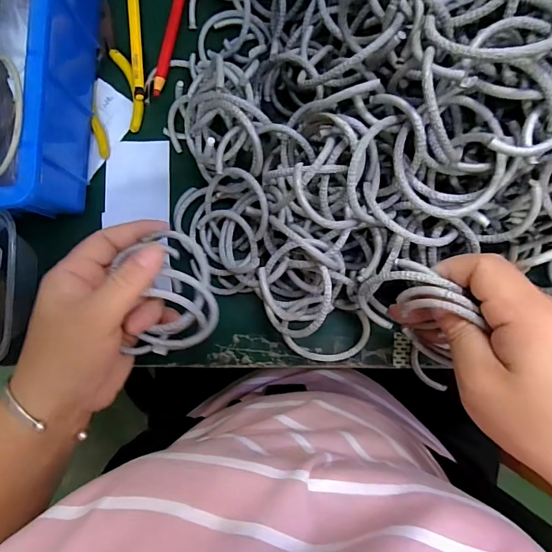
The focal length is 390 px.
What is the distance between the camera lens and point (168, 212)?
31.4 cm

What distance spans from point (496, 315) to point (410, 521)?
0.345ft

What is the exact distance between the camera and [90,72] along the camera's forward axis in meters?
0.304

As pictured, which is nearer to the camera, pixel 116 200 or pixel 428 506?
pixel 428 506

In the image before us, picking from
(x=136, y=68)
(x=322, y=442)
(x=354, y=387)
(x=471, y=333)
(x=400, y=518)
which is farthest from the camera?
(x=354, y=387)

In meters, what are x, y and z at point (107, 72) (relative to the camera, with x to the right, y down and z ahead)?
(-0.141, -0.168, 0.317)

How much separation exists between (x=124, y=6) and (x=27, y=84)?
140 mm

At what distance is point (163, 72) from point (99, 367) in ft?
0.770

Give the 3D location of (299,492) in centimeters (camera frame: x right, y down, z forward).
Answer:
(1.0, 10.5, 19.0)

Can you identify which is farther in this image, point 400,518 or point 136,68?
point 136,68

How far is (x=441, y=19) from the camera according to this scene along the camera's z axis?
8.43 inches

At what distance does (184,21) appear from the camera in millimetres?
320

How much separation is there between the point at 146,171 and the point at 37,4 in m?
0.123

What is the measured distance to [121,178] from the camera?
314mm

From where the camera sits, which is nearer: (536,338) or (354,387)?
(536,338)

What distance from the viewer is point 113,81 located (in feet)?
1.050

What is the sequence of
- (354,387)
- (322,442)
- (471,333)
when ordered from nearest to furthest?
1. (471,333)
2. (322,442)
3. (354,387)

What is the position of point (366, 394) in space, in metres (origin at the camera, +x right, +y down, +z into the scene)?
(0.085, 0.116, 0.391)

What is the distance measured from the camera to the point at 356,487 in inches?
7.91

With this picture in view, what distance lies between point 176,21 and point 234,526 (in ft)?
1.149

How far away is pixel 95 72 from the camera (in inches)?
12.22

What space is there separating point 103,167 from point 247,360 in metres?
0.197

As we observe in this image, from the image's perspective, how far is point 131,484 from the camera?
0.183 meters
